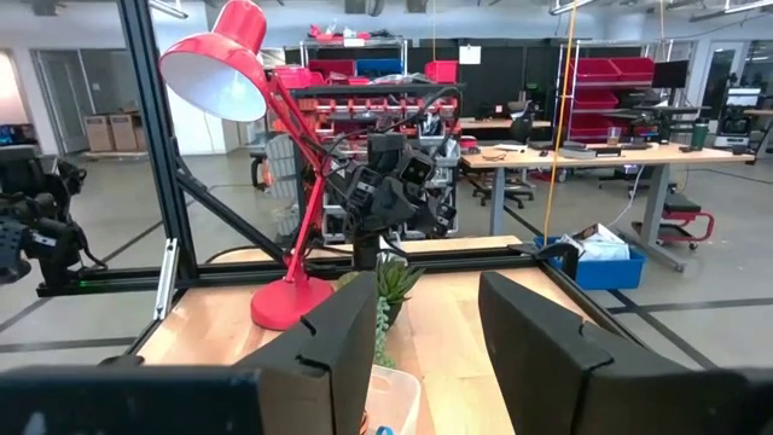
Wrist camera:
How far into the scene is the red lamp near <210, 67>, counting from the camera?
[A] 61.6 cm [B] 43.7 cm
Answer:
[B] 43.7 cm
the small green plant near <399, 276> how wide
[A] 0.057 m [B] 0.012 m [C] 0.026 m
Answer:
[A] 0.057 m
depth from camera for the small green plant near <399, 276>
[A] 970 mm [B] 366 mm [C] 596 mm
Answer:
[C] 596 mm
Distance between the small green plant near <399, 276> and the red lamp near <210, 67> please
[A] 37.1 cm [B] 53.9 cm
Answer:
[A] 37.1 cm
